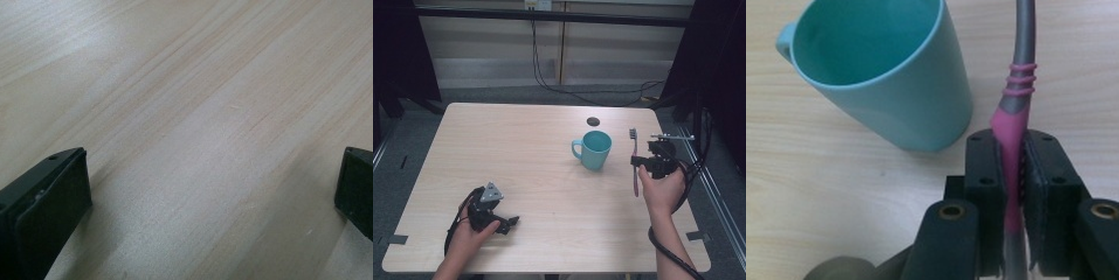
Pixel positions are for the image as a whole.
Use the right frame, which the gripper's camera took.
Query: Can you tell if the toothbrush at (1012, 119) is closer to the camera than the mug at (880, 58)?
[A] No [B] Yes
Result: B
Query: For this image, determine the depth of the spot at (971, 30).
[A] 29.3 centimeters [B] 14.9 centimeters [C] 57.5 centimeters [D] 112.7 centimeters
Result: A
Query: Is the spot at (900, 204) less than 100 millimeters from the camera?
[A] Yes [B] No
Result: B
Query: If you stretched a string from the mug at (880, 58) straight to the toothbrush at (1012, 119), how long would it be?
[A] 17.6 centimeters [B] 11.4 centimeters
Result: A
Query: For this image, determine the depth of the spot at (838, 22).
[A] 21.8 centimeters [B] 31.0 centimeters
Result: A
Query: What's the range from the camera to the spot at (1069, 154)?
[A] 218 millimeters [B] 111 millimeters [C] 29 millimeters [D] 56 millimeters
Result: A
